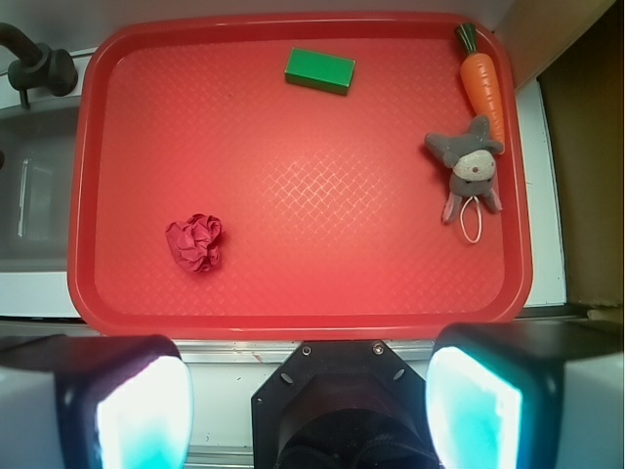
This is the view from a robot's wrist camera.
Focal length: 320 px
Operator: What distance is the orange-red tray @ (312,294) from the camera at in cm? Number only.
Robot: 31.5
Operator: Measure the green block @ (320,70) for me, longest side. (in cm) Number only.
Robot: 6.8
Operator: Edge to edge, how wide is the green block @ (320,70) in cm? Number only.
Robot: 3.9
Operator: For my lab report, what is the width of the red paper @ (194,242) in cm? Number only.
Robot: 4.7
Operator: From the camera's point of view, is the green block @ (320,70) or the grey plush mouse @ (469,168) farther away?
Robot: green block
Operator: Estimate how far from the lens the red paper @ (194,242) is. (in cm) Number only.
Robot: 30.2
